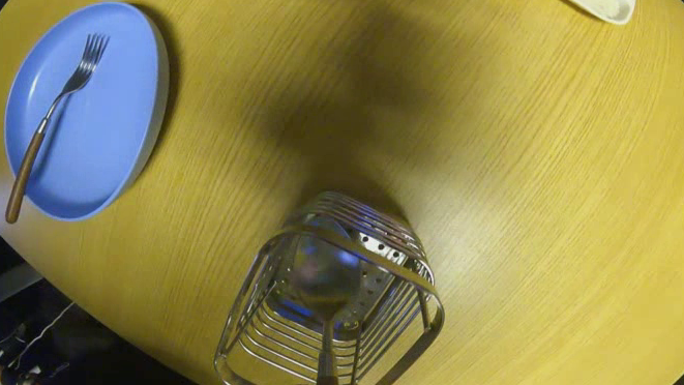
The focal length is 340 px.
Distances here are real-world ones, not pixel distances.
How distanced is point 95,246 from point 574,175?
387 mm

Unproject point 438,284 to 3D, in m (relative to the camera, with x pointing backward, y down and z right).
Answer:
(-0.213, 0.068, 0.065)

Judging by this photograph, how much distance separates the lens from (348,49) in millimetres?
197

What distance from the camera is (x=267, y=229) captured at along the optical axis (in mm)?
223

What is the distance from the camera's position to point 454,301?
0.701ft

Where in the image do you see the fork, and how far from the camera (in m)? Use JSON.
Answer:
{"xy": [80, 79], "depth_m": 0.211}

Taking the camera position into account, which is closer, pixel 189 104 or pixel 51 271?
pixel 189 104

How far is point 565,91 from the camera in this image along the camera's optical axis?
7.11 inches

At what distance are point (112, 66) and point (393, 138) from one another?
0.225 meters

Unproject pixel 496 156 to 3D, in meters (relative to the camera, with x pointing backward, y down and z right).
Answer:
(-0.196, -0.029, 0.095)

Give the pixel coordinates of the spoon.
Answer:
(326,360)

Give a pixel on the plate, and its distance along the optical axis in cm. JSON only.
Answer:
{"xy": [111, 122], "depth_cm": 21.8}

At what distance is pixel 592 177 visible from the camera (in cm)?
18.7

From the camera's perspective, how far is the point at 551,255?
199mm

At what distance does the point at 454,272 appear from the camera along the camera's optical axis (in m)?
0.211

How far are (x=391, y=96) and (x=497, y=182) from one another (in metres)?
0.088

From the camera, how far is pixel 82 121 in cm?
22.1

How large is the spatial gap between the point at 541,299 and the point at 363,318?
13.3 cm

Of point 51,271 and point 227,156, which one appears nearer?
point 227,156

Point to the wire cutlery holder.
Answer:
(392, 313)

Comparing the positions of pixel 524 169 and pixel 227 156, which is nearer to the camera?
pixel 524 169
